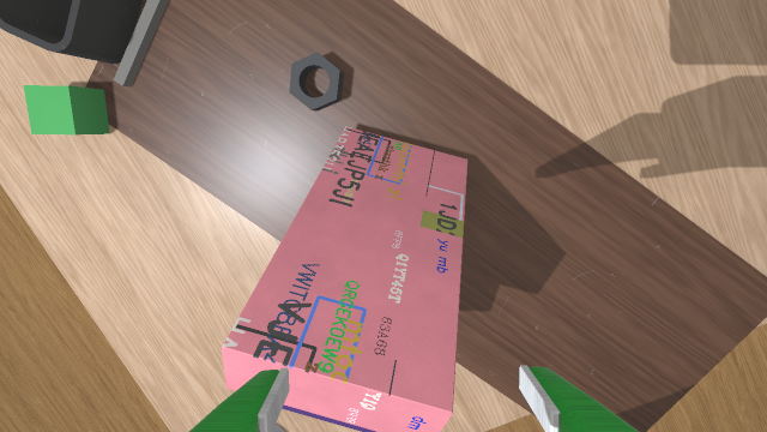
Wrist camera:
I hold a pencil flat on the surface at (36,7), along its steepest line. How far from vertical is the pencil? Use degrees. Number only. 0
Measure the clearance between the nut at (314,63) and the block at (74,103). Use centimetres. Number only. 17.2
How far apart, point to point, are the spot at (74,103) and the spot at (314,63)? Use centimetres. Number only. 19.6
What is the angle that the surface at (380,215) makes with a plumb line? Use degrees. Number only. 27
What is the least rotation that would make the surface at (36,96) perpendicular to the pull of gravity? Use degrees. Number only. 0
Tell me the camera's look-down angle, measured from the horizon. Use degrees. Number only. 77
